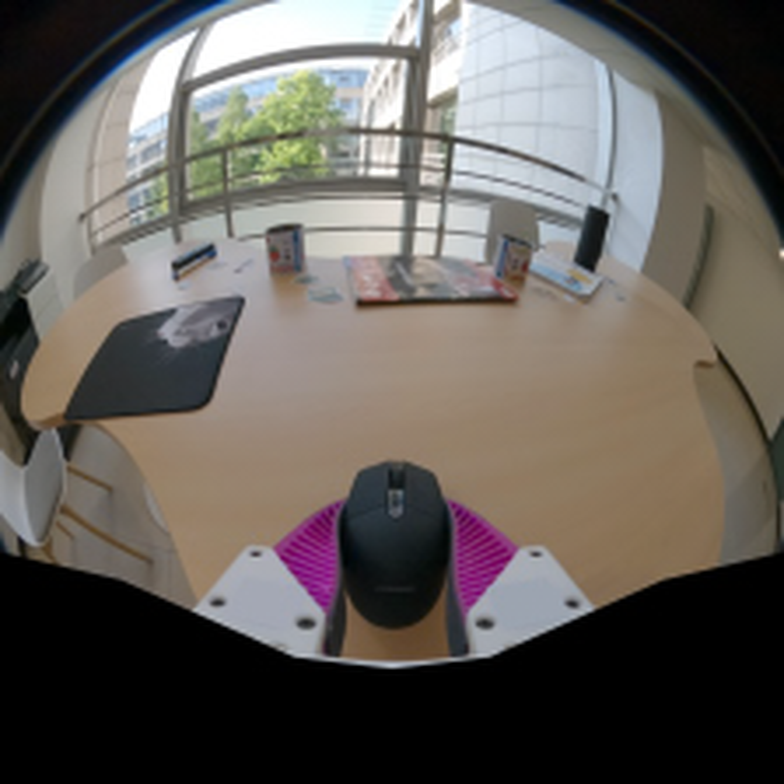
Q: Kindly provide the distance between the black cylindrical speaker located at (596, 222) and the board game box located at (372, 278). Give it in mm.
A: Somewhere around 715 mm.
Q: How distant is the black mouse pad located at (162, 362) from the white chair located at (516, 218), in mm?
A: Best guess: 1634 mm.
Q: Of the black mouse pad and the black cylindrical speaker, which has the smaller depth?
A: That would be the black mouse pad.
